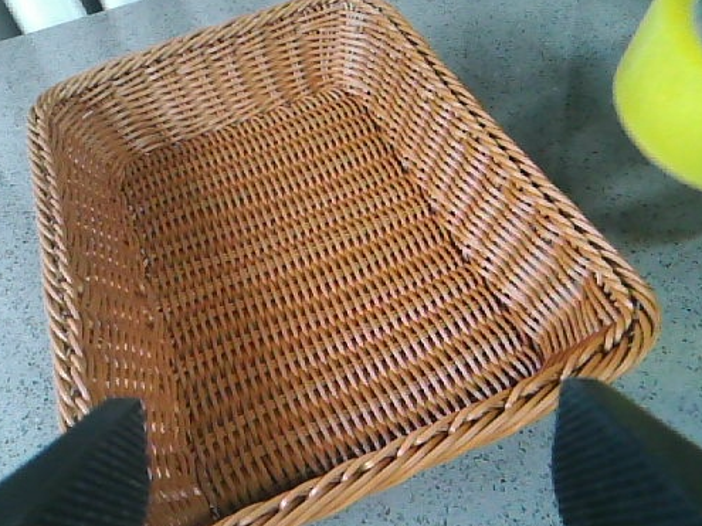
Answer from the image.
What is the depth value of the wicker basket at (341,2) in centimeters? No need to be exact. The depth of the wicker basket at (341,2) is 47 cm.
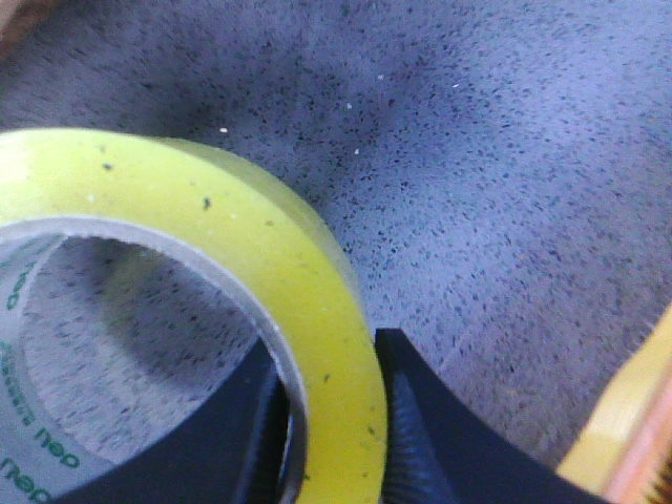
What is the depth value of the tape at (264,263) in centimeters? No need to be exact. The depth of the tape at (264,263) is 8 cm.
